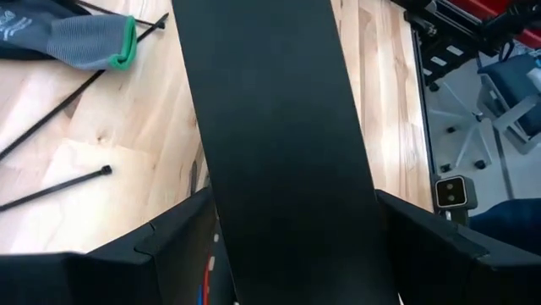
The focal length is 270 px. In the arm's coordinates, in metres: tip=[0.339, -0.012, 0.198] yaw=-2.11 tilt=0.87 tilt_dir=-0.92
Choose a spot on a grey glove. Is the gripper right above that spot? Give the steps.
Grey glove: pixel (85, 38)
Where the gripper would land: (297, 202)
Error right in the image ~ -0.148 m
Error up in the image ~ 0.199 m
Image right, in the arm's axes = (cos(yaw), sin(yaw)) = (cos(-2.11), sin(-2.11)) = (-0.513, -0.858)
Image up, in the arm's axes = (-sin(yaw), cos(yaw)) = (0.858, -0.513)
Move = error right * image right + error up * image up = -0.148 * (-0.513, -0.858) + 0.199 * (0.858, -0.513) = (0.247, 0.025) m
Goal = tip + move = (0.339, -0.012) + (0.247, 0.025) = (0.586, 0.013) m
Distance to move = sqrt(0.247**2 + 0.025**2) = 0.248 m
Lined up (within 0.02 m)? 0.248 >= 0.02, so no
